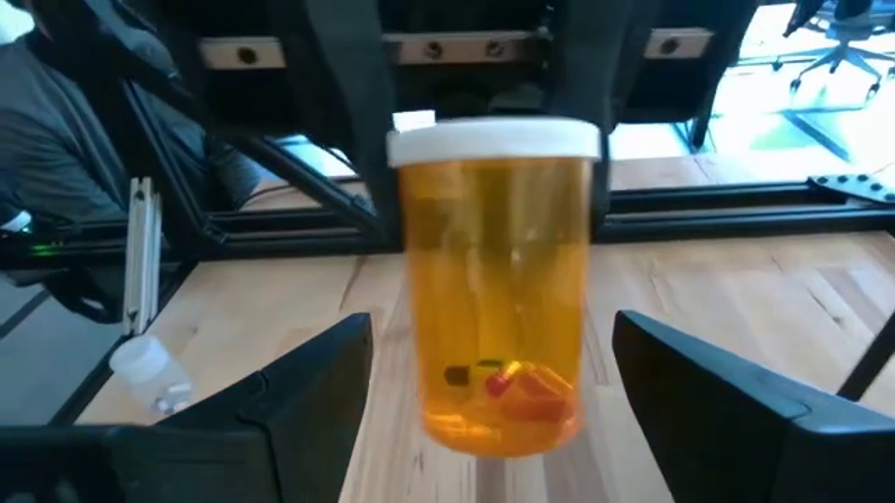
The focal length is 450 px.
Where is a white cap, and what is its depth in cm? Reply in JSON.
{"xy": [492, 137], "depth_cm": 8.4}
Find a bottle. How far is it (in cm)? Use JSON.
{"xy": [150, 370], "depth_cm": 32.5}
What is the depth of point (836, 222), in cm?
44.8
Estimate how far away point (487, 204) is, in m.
0.09
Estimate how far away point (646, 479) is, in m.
0.28
